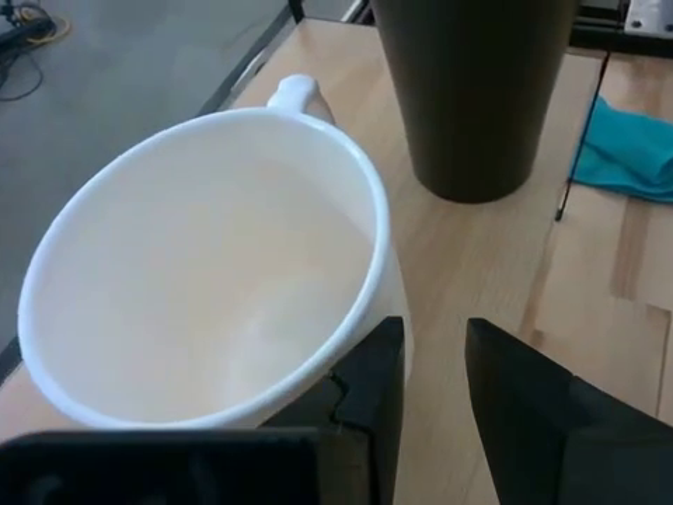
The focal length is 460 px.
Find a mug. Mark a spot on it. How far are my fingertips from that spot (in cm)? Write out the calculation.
Where the fingertips would meet: pixel (435, 336), depth ~ 11.0 cm
Mug: pixel (379, 316), depth ~ 10.4 cm
Forward = object depth - fingertip depth = 10.4 - 11.0 = -0.6 cm
Right of the fingertips ~ -1.3 cm
Down from the fingertips ~ -0.6 cm
Straight-line distance = sqrt(forward**2 + right**2 + down**2) = sqrt((-0.6)**2 + (-1.3)**2 + (-0.6)**2) = 1.6 cm
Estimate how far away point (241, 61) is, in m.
2.01
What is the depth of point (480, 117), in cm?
16.5
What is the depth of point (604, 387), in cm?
30.0
